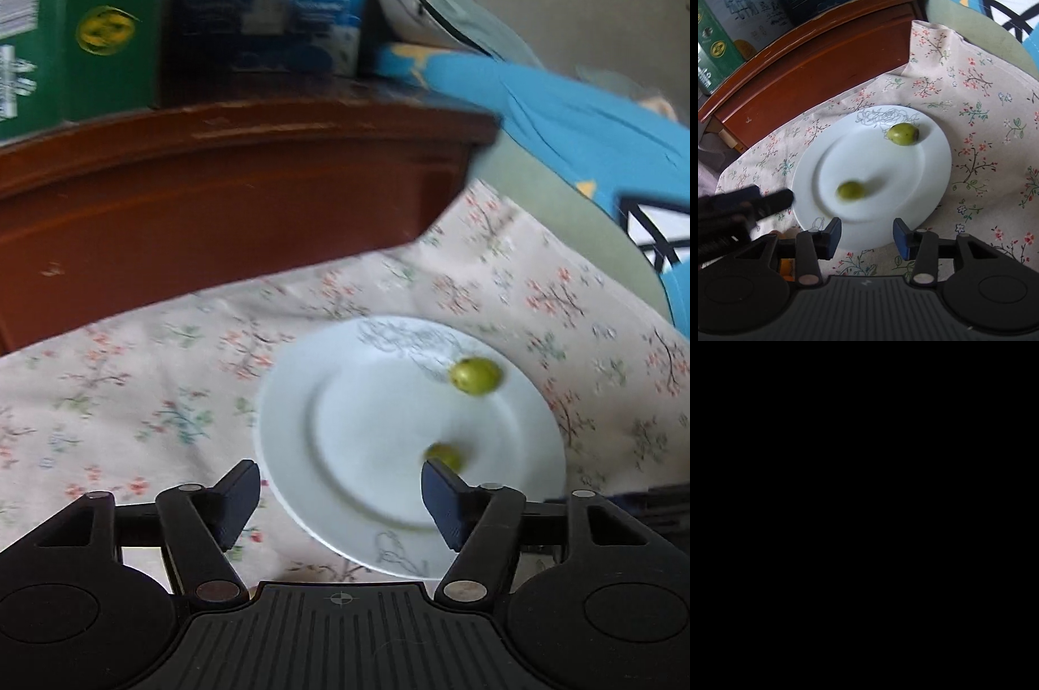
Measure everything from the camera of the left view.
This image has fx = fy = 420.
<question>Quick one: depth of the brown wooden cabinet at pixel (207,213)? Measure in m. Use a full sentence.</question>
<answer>The camera sees the brown wooden cabinet at pixel (207,213) at a depth of 0.29 m.</answer>
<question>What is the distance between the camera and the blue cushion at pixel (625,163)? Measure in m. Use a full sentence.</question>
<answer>From the lens, the blue cushion at pixel (625,163) is about 0.26 m away.</answer>
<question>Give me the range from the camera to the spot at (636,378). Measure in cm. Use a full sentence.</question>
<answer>Seen from the camera, the spot at (636,378) lies at a depth of 29 cm.</answer>
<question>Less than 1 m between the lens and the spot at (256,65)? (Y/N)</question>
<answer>Y.</answer>
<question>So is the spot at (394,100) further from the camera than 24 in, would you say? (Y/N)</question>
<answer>N.</answer>
